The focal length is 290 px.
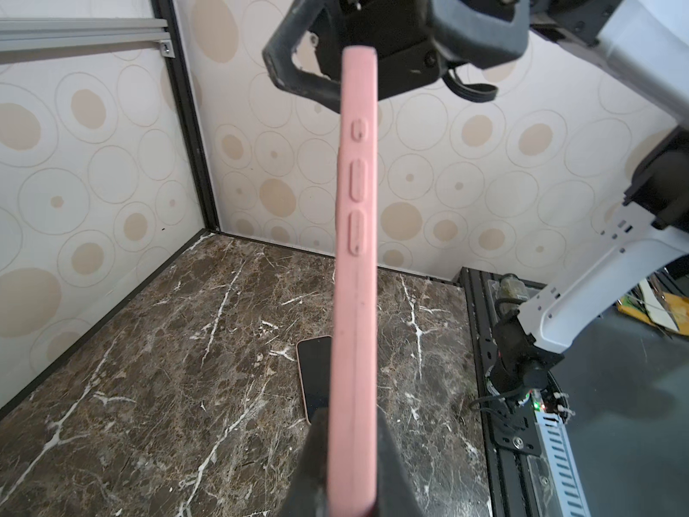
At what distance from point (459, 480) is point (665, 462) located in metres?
0.331

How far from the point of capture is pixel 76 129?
0.494 meters

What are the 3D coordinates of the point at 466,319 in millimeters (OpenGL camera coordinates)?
(266, -125, -628)

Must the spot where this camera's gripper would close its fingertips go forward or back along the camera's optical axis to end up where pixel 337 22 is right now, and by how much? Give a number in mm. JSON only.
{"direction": "forward", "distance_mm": 71}

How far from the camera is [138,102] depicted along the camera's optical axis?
1.928 feet

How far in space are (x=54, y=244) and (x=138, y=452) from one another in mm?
356

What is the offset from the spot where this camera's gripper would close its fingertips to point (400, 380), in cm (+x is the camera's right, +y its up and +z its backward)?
(9.9, -15.1, -41.9)

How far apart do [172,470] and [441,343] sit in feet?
1.572

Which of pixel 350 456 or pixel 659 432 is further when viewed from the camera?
pixel 659 432

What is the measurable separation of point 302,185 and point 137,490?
0.608 meters

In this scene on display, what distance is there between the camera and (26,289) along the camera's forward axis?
0.471 metres

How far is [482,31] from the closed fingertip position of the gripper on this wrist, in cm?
14.8

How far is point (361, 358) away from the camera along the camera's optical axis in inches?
2.61

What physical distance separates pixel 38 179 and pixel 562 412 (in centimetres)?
92.0

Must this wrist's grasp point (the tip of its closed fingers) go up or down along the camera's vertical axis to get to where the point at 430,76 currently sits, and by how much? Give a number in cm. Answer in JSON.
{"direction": "up", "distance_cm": 15.0}

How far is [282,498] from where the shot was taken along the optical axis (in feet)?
1.242

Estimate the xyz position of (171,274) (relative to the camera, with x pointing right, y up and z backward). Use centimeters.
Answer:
(-40.2, -3.4, -67.6)

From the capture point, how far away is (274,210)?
808 millimetres

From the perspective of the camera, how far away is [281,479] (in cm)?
39.4

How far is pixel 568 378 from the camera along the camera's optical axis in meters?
0.535

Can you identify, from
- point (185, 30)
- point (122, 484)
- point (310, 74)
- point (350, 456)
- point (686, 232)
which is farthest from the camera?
point (185, 30)

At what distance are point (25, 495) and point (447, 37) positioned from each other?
619 mm

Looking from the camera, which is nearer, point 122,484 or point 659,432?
point 122,484

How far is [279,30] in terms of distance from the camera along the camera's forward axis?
128 millimetres

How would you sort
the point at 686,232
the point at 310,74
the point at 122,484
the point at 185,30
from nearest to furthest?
the point at 310,74 < the point at 686,232 < the point at 122,484 < the point at 185,30

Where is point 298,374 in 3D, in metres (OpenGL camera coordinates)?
(-0.080, -0.190, -0.510)

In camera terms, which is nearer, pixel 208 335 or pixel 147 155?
pixel 208 335
